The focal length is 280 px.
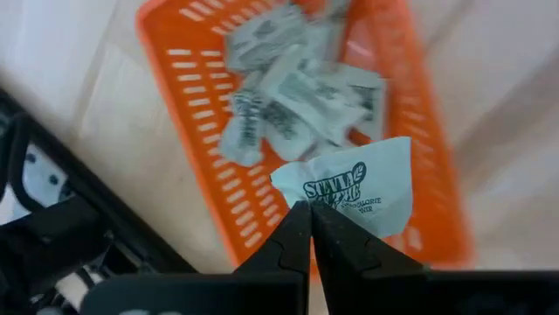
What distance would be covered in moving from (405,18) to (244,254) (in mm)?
151

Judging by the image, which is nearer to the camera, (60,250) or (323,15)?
(323,15)

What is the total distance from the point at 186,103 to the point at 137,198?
0.144 m

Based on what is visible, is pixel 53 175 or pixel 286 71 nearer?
pixel 286 71

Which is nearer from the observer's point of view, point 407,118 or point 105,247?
point 407,118

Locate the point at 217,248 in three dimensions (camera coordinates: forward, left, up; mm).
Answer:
(235, 53, -73)

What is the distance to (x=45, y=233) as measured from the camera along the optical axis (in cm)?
19.6

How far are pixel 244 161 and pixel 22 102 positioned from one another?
0.852 ft

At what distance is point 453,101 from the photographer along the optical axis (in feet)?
0.485

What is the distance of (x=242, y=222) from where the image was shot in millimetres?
166

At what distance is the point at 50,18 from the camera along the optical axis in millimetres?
233

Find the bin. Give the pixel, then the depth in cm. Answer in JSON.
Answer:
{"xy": [189, 144], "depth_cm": 14.8}

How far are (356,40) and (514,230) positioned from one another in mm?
136

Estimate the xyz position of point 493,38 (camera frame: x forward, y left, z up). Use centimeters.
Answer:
(13.5, -10.3, 5.9)

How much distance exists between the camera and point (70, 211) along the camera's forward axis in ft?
0.692

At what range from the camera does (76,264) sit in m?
0.226

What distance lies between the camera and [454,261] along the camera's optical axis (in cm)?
11.2

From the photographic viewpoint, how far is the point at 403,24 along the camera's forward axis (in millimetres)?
141
